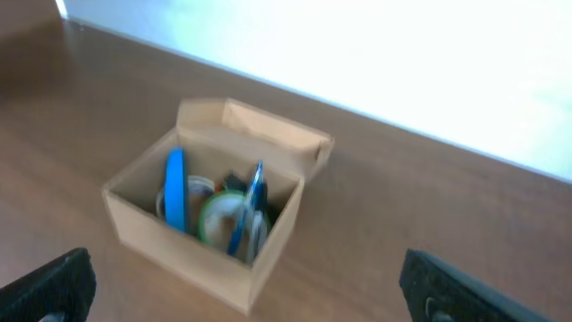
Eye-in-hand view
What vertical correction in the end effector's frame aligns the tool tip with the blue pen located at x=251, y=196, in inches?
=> Down by 5.9 in.
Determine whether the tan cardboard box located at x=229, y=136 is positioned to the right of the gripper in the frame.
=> No.
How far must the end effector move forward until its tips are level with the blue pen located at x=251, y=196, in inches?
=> 10.3 in.
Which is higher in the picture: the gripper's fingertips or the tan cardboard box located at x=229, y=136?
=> The tan cardboard box located at x=229, y=136.
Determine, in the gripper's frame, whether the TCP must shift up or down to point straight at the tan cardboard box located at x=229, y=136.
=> Down.
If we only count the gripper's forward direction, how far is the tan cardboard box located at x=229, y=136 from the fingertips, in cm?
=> 36.3 cm.
